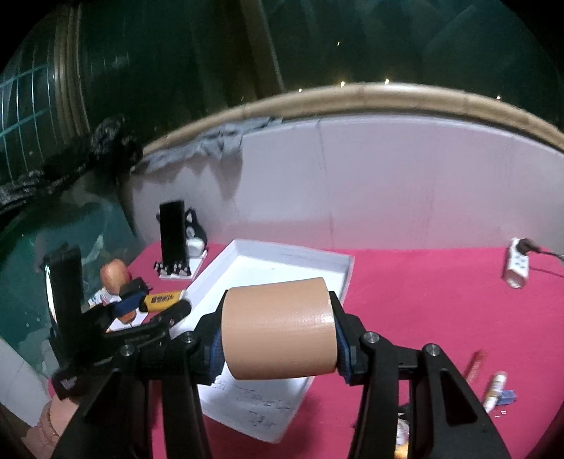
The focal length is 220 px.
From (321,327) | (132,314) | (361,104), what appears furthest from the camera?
(132,314)

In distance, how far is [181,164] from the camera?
1.385ft

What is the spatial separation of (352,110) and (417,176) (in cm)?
15.7

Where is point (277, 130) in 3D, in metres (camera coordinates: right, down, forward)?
(-0.004, -0.180, 0.334)

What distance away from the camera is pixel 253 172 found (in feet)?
1.28

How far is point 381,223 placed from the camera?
1.217 feet

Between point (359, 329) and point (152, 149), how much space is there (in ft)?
1.85

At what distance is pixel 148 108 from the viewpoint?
0.53 metres

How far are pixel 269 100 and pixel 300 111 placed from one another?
2.44 inches

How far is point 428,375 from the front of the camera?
0.165 feet

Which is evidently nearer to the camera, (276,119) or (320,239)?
(276,119)

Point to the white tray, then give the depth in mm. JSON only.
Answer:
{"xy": [347, 279], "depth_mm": 331}

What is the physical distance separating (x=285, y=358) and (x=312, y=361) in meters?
0.01

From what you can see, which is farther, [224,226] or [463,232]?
[224,226]

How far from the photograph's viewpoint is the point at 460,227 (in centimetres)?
31.5

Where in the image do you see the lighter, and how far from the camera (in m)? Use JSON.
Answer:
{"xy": [162, 299], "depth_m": 0.211}

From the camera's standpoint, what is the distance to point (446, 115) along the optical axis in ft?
0.83

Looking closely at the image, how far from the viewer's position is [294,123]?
0.33 metres

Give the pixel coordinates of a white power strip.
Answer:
(515, 266)

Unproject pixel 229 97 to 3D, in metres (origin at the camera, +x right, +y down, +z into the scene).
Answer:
(-0.128, -0.356, 0.455)
